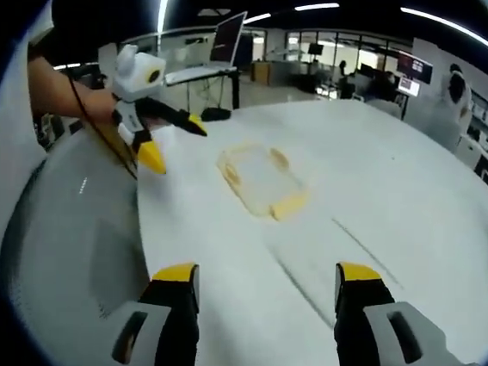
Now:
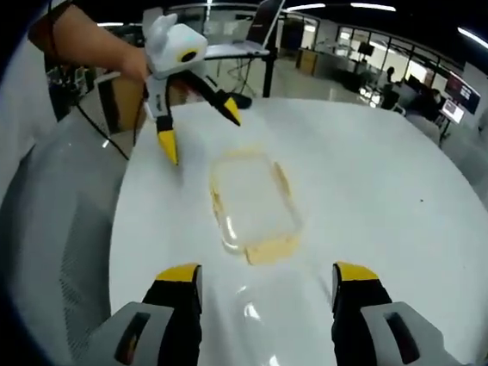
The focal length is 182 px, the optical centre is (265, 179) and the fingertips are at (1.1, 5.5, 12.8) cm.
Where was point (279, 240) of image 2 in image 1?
[293, 198]
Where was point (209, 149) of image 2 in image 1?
[209, 155]
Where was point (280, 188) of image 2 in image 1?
[280, 165]
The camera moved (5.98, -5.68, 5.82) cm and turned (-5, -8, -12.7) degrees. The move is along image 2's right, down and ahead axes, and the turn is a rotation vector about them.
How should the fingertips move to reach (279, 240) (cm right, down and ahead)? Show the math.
Match in image 1: (293, 198)
Lens distortion: small
Corrected for the turn = (293, 198) rotated by (5, 8, 12.7) degrees = (316, 191)
Shift in y = 191 - 240 = -49 px
Pixels from centre = 191 - 179 = 12 px
Depth = (focal length * move down - pixels from centre * move ahead) / shift = (182 * (-5.68) - 12 * 5.82) / (-49) = (-1033.76 - 69.84) / (-49) = -1103.6 / (-49) = 22.5 cm
Right of the camera: about 1.8 cm
Down from the camera: about 7.9 cm
From the fingertips = (right, down, depth) - fingertips = (1.8, 7.9, 22.5) - (1.1, 5.5, 12.8) = (0.7, 2.4, 9.7) cm
Is that point where the fingertips would close? no
